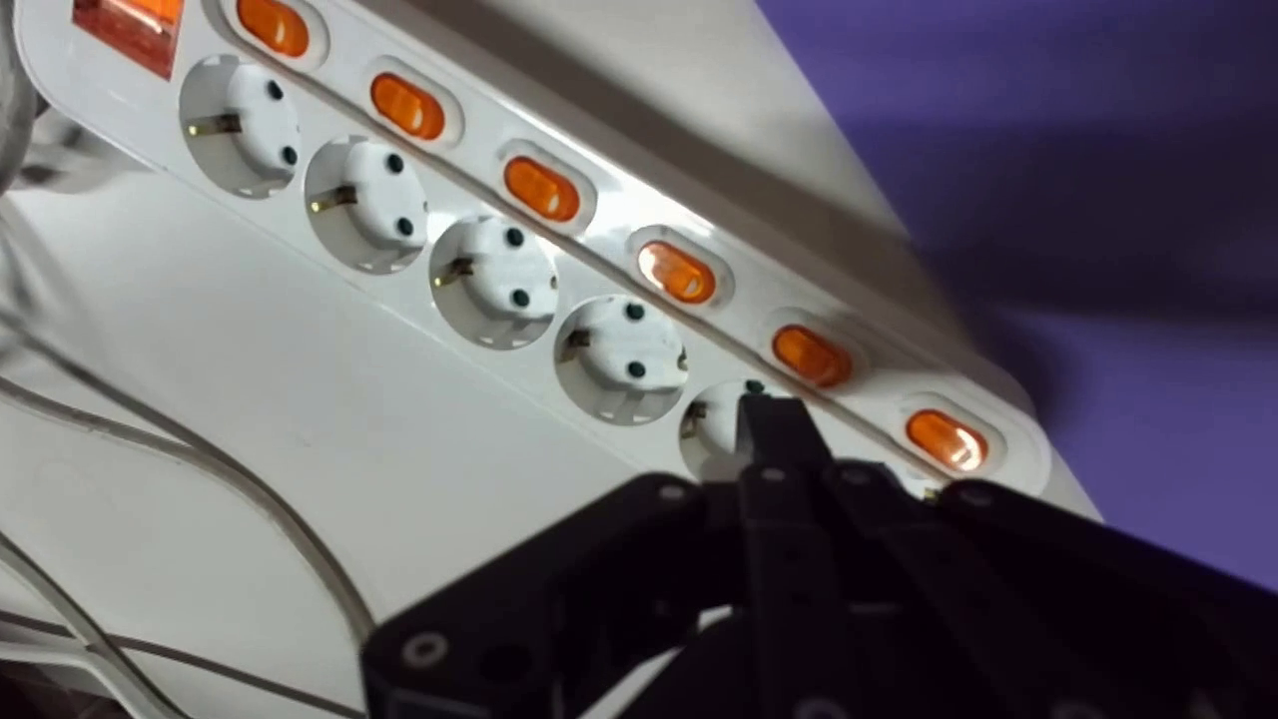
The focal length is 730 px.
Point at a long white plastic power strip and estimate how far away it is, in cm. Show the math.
Pixel: (260, 123)
Opposite edges: (463, 357), (600, 128)
Apparent span = √((600 − 463)² + (357 − 128)²) = 267 px
Real span ≈ 7.7 cm
Depth = focal length × real span ÷ apparent span = 730 × 7.7 ÷ 267 = 21.1 cm
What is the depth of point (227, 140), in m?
0.224
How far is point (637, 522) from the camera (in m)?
0.111
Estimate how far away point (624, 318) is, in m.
0.220
